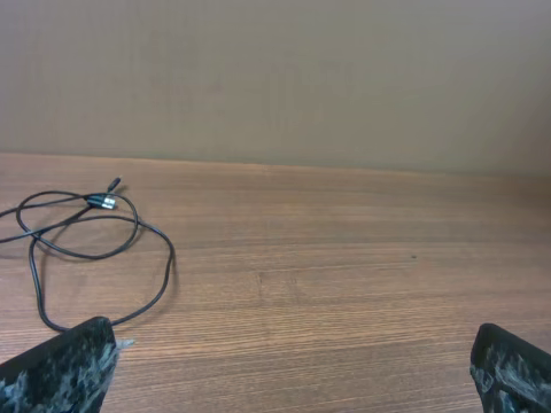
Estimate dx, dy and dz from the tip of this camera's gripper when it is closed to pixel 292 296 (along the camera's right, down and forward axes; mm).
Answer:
(12, 54, 270)

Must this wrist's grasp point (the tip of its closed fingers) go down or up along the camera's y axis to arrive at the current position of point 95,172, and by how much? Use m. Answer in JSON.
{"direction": "up", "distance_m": 0.082}

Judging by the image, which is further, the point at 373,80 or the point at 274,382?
the point at 373,80

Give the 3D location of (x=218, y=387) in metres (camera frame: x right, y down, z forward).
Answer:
(-0.041, 0.133, 0.275)

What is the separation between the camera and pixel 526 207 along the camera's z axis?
61.0 centimetres

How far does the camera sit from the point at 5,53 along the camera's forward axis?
511 mm

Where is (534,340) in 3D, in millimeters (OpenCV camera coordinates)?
(253, 131, 344)

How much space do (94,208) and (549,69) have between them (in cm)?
76.8

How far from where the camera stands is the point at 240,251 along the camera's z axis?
0.418 meters

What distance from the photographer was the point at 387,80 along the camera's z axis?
0.602 meters

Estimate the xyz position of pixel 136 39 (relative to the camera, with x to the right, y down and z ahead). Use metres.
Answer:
(-0.191, -0.230, 0.524)

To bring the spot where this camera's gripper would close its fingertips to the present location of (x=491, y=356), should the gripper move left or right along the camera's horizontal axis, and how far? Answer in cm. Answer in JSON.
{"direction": "right", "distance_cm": 4.6}

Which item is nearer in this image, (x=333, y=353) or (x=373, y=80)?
(x=333, y=353)

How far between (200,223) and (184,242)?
1.74 inches

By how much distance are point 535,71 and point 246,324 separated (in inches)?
26.30

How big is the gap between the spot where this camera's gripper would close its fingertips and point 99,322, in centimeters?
4.8

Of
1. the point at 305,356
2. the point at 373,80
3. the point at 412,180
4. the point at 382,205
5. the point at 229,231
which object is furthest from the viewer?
the point at 412,180

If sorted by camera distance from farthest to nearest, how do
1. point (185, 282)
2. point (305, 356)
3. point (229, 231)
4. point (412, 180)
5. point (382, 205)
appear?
point (412, 180) → point (382, 205) → point (229, 231) → point (185, 282) → point (305, 356)

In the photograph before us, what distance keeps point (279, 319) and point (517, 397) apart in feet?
0.893

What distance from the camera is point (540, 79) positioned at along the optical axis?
638mm

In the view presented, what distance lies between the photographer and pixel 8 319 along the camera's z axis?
1.013 ft

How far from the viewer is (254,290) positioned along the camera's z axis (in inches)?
14.43

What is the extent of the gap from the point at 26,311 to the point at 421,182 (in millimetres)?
583

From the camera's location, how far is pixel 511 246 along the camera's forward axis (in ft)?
1.612

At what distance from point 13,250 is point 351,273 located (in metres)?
0.345

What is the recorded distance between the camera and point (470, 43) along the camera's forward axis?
1.928 feet

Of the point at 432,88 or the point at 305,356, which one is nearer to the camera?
the point at 305,356
